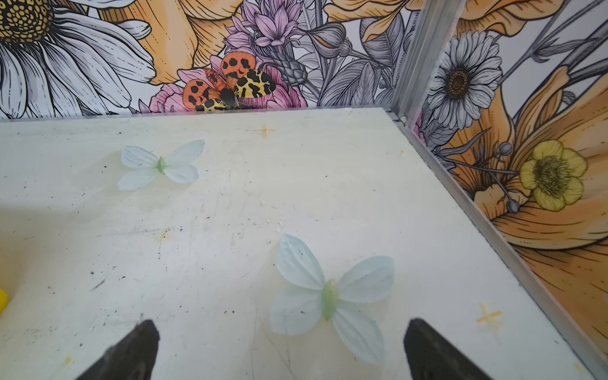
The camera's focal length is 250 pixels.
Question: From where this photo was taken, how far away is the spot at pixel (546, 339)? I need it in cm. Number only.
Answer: 20.6

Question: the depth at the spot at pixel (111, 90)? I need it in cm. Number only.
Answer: 36.7

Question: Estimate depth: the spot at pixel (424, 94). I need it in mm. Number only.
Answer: 449

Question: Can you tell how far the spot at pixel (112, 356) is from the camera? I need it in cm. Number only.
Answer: 6.8

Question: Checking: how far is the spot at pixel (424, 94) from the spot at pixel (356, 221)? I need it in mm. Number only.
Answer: 299

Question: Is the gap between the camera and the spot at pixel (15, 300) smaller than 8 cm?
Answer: no

